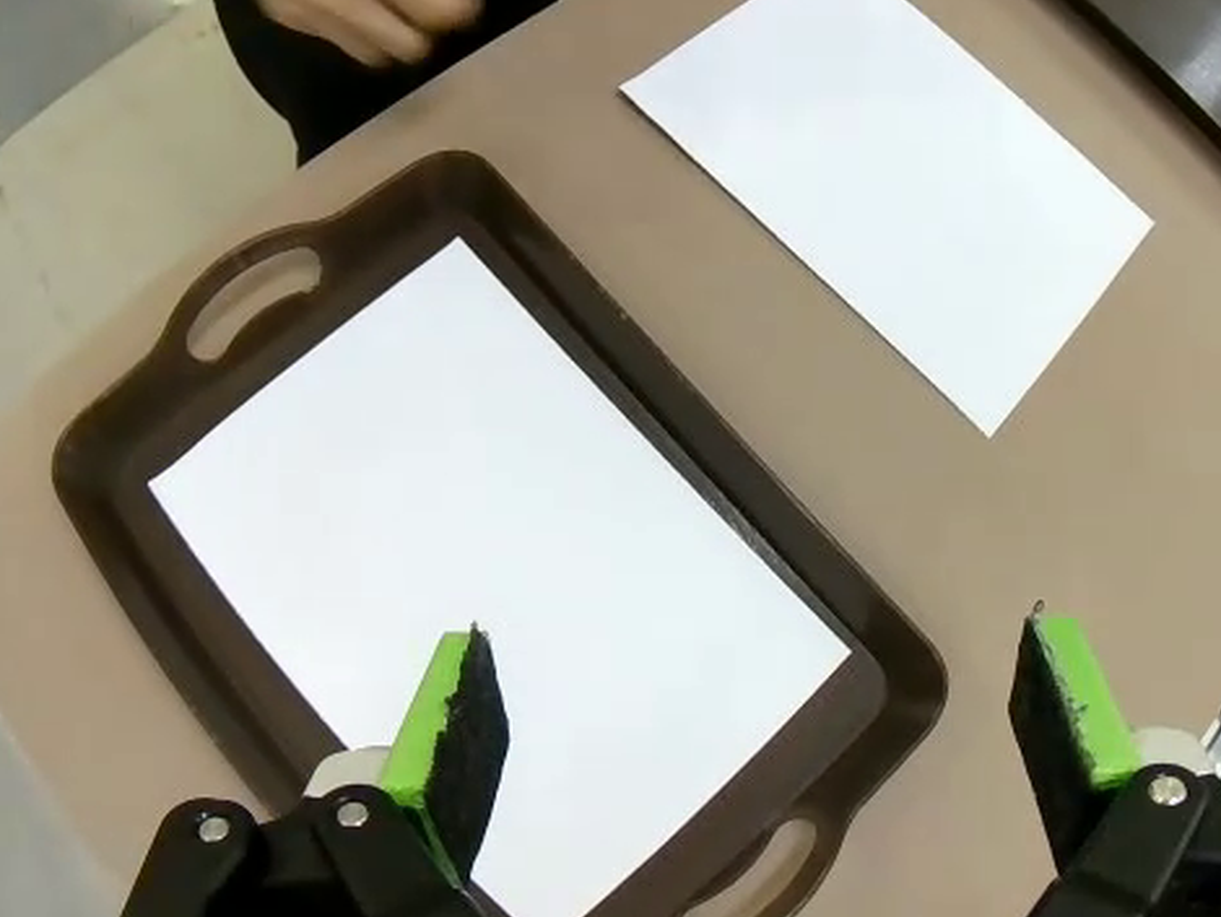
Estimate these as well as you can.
Figure out the length of the paper near <835, 113>.
Answer: 29.4cm
Tell me how far into the scene the paper near <835, 113> sits, measured from the camera.
Answer: 56.7cm
